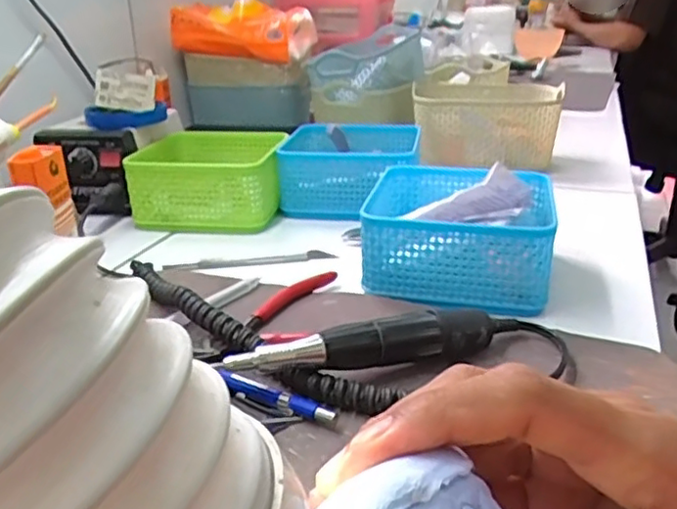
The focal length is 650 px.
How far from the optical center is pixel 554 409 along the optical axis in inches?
6.36

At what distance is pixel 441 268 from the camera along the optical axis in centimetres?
43.3

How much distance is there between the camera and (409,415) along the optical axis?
15.9cm

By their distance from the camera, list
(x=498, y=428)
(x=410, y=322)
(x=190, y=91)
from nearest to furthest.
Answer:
1. (x=498, y=428)
2. (x=410, y=322)
3. (x=190, y=91)

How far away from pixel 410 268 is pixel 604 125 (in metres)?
0.680

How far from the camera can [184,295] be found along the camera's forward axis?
0.419 metres

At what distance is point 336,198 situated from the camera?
0.596 meters

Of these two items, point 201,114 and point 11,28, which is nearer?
point 11,28

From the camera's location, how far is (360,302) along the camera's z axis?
0.449m

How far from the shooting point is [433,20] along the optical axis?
1777 millimetres

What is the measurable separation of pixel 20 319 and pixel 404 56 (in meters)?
0.804

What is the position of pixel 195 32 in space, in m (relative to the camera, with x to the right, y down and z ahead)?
(-0.177, -0.274, 0.804)

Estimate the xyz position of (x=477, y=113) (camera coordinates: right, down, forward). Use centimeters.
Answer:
(15.2, -15.4, 71.1)

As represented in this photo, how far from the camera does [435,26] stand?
69.93 inches

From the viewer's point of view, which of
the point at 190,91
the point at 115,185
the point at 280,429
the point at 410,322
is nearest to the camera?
the point at 280,429

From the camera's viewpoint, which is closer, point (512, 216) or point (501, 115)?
point (512, 216)

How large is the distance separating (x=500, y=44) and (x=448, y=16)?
205 mm

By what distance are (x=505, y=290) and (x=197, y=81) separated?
1.916ft

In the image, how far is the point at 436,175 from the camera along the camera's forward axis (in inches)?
21.13

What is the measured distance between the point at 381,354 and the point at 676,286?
2.123m

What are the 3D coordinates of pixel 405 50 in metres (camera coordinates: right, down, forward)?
(0.085, -0.259, 0.827)

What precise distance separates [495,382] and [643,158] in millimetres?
1939

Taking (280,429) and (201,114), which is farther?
(201,114)
